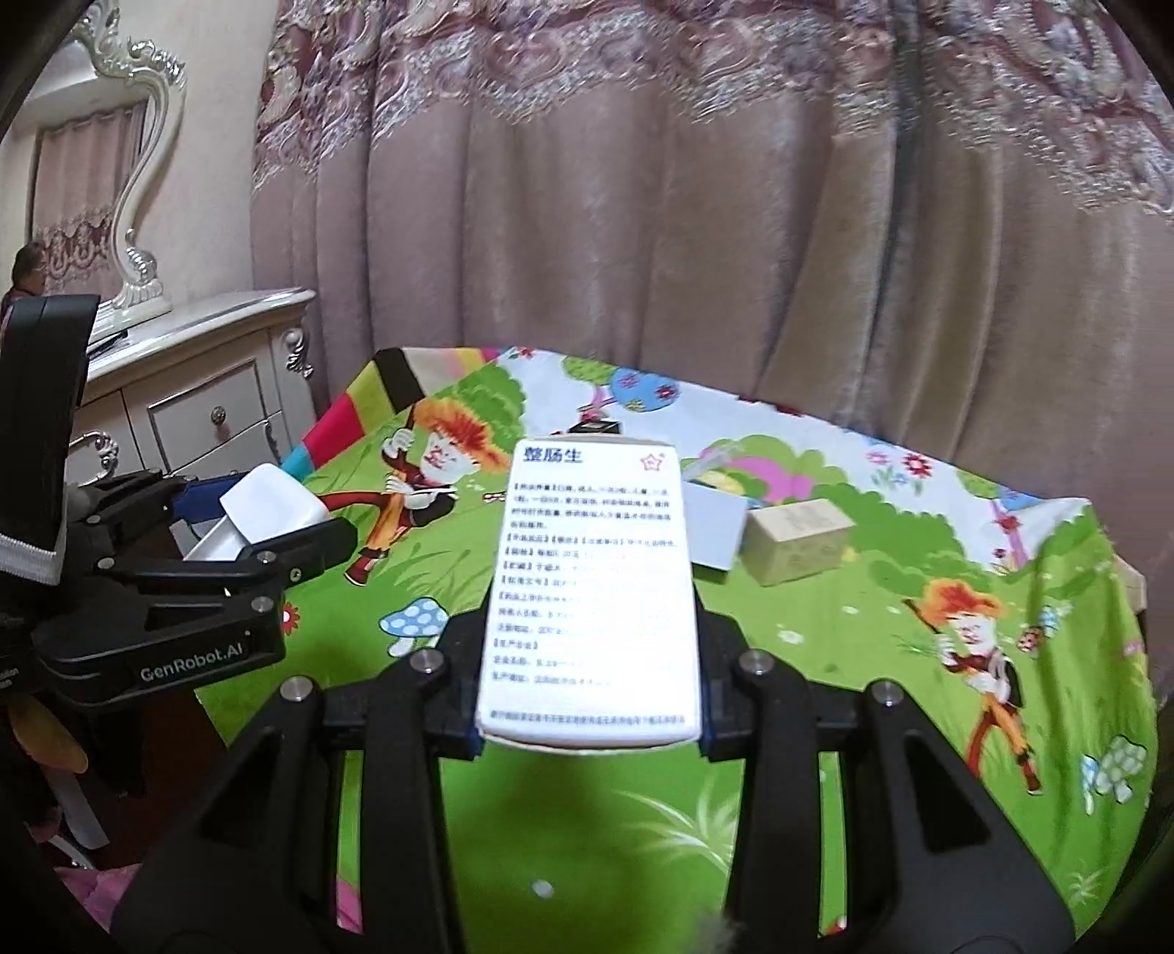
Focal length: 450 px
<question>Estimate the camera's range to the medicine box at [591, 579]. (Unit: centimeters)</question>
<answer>8.4 centimeters.</answer>
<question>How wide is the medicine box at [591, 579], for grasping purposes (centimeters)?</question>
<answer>3.9 centimeters.</answer>
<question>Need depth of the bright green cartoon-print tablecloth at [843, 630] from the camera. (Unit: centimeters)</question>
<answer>31.5 centimeters.</answer>
